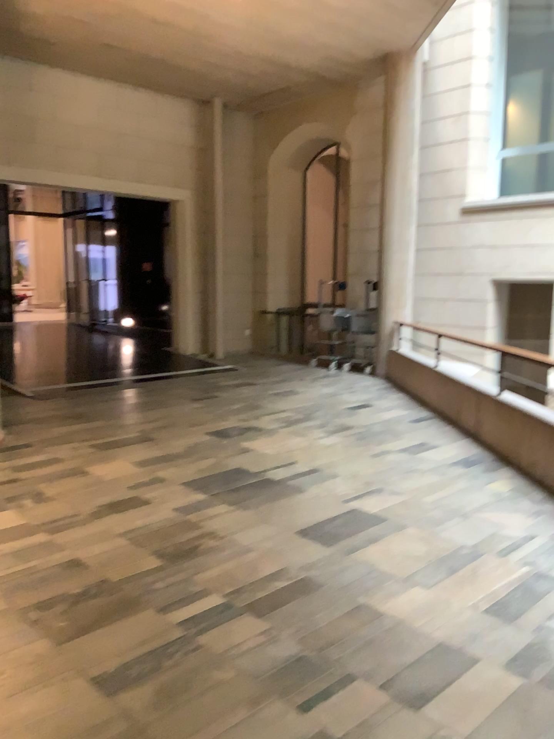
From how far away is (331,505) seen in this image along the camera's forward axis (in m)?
4.17

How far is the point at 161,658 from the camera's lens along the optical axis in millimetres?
2482

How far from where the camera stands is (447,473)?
4.83 meters

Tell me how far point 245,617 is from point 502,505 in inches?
86.6

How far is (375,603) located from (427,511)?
1287 millimetres

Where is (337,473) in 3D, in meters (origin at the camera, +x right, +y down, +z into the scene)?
(0.46, 0.82, 4.78)

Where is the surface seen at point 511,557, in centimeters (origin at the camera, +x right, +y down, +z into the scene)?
(129, 105, 341)

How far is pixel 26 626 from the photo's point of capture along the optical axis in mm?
2699

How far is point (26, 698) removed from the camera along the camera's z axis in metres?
2.25

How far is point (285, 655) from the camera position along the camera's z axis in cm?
251

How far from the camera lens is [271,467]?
489cm

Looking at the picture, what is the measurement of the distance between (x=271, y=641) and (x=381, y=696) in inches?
21.0

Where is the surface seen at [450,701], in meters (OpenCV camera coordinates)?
(0.63, 1.22, 2.24)

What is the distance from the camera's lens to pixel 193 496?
4281mm

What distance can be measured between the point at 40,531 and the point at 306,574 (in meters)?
1.65

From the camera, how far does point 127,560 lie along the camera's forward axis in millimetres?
3338

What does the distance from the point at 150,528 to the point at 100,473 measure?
3.69 ft
